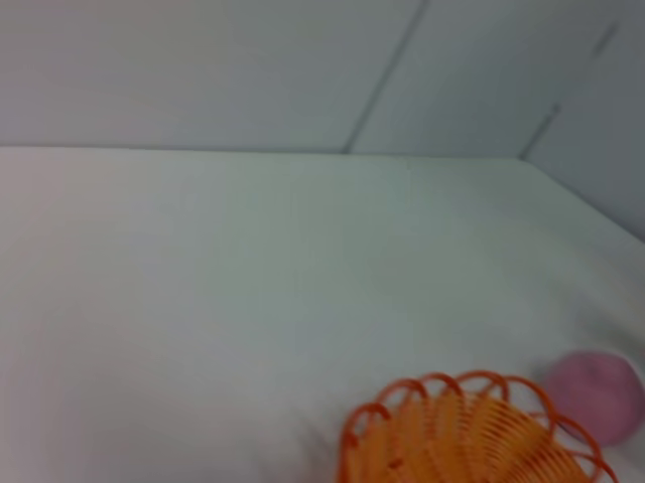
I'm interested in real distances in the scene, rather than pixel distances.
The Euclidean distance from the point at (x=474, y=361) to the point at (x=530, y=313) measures 11.5 cm.
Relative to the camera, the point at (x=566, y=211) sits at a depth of 76.3 cm.
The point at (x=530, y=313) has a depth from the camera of 49.9 cm.
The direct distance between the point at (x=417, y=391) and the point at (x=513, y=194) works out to 47.3 cm.
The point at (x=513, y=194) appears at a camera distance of 73.1 cm.
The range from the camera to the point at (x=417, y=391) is 31.6 cm.
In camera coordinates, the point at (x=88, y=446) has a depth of 24.9 cm.
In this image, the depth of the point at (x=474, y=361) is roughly 41.0 cm.
